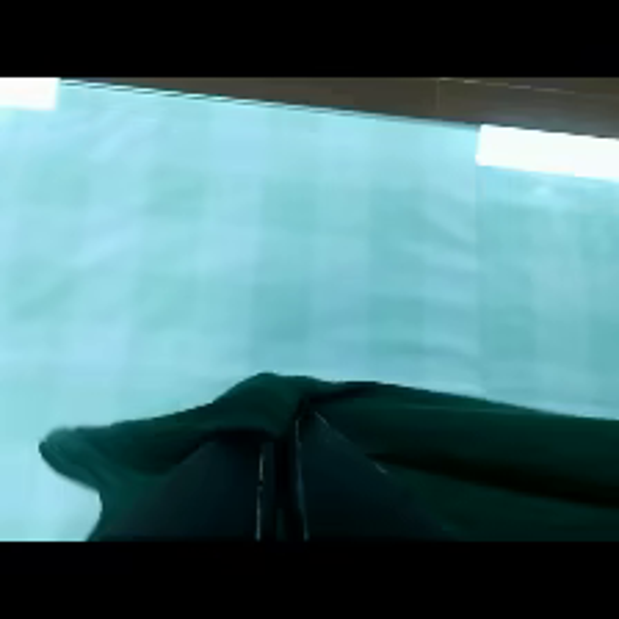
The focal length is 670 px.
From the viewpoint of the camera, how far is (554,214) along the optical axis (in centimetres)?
45.0

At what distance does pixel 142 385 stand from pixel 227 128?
184 millimetres

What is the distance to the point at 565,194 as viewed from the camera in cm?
45.5

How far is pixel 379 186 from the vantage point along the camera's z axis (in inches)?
17.60

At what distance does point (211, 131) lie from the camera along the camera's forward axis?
0.451 meters

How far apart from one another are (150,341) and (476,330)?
0.205 meters

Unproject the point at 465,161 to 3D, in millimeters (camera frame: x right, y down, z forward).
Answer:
(123, -110, 458)

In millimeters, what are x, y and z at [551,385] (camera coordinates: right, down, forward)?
(165, 41, 416)

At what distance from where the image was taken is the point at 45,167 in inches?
17.13

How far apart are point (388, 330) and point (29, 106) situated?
28.3 cm

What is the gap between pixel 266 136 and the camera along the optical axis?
17.81 inches

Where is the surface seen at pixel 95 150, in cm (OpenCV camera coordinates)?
(-12.8, -11.3, 44.1)

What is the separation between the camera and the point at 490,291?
1.413ft

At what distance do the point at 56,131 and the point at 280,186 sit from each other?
0.154 meters

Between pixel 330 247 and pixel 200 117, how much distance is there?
128 millimetres

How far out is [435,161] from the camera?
0.456 metres

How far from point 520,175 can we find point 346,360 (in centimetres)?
18.2

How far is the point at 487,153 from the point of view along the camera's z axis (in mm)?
461
